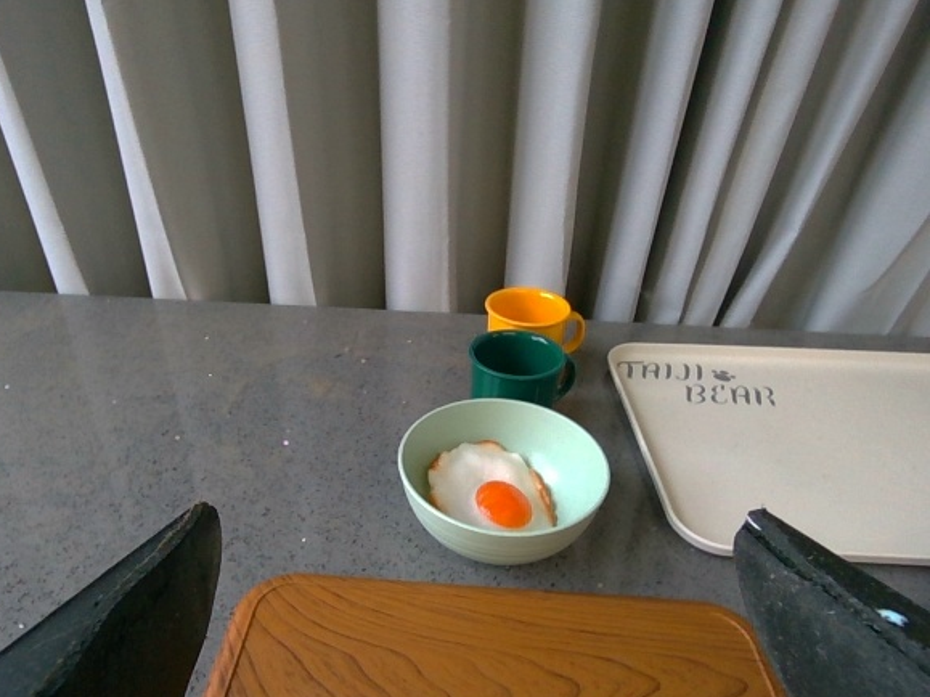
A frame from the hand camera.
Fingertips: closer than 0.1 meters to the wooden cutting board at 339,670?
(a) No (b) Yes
(a) No

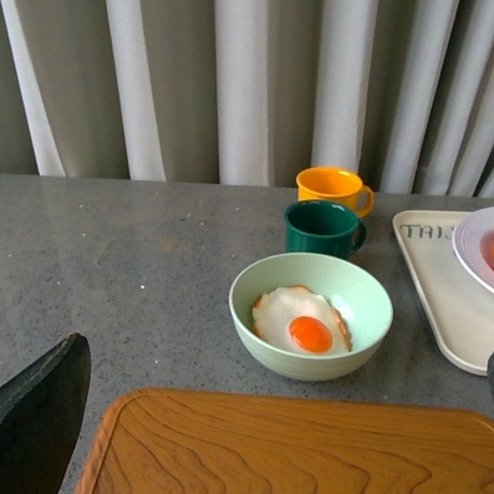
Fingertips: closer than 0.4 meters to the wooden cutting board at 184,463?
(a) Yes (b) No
(a) Yes

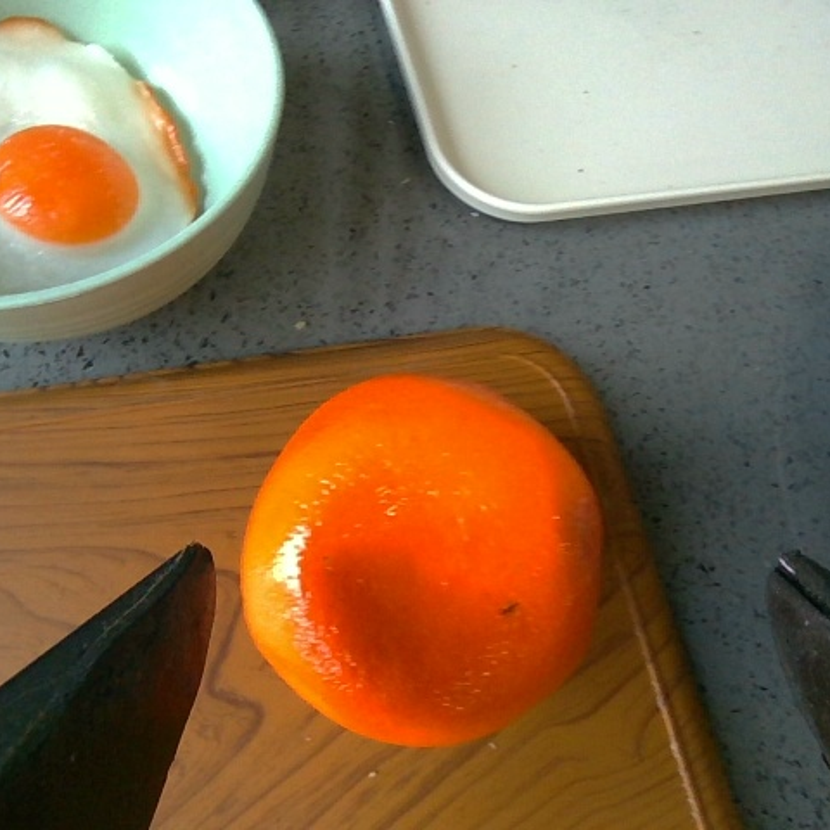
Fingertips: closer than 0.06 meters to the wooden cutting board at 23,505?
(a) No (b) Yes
(a) No

